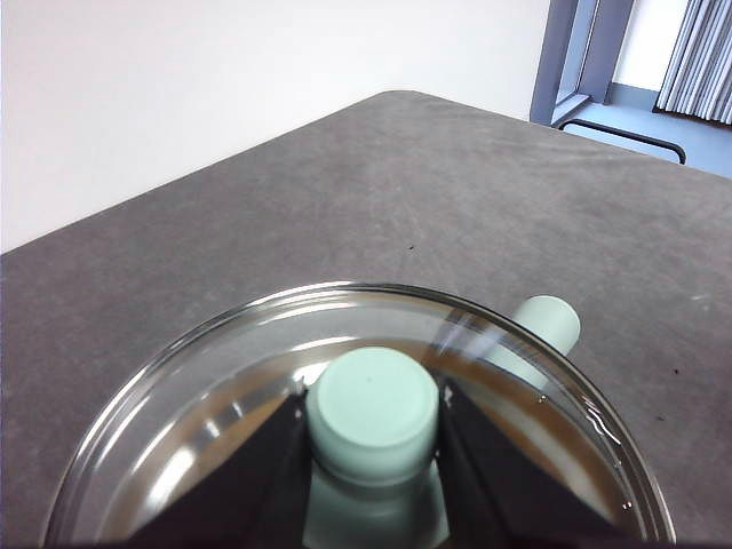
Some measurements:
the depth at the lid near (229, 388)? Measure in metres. 0.168
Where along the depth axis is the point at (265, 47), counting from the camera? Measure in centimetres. 63.4
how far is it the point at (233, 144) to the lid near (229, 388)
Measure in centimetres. 54.3
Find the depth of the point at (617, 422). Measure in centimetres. 16.0
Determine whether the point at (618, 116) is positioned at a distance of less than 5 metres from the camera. Yes.
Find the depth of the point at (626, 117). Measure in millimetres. 2928
